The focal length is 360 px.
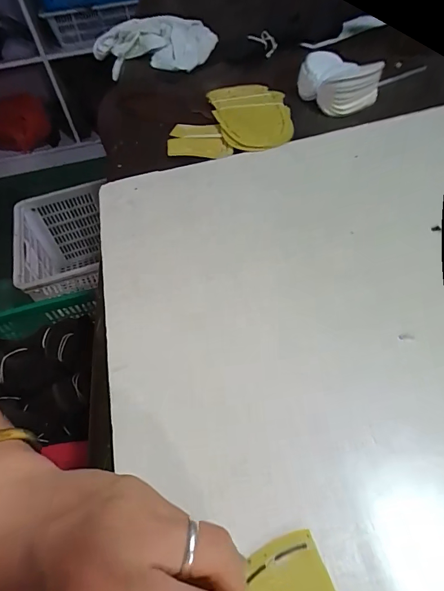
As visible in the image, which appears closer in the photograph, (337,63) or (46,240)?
(337,63)

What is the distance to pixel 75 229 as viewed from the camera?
54.08 inches

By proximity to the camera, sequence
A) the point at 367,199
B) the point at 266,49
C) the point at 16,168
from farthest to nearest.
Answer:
the point at 16,168 > the point at 266,49 > the point at 367,199

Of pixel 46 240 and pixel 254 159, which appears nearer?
pixel 254 159

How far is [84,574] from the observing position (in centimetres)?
13.1

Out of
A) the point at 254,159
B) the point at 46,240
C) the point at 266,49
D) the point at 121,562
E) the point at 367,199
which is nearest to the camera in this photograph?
the point at 121,562

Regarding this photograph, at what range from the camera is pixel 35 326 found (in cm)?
97.8

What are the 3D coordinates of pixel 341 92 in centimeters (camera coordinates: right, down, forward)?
(15.8, -27.0, 47.3)

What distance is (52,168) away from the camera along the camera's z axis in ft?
6.535

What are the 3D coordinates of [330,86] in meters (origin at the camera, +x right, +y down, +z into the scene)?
(0.146, -0.280, 0.478)

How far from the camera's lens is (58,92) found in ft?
6.052

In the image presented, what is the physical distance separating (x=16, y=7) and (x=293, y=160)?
1.937m

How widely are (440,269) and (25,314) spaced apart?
0.965 m

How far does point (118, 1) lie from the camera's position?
5.416 ft

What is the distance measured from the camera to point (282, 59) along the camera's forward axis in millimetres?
698

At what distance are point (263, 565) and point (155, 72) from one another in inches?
31.64

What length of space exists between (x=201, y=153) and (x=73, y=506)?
1.312 ft

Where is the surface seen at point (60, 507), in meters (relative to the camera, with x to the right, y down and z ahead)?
(-0.071, 0.093, 0.156)

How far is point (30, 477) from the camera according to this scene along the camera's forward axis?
175 mm

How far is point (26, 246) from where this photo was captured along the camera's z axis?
114.7 cm

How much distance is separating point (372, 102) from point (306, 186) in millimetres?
170

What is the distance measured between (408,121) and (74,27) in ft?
6.314
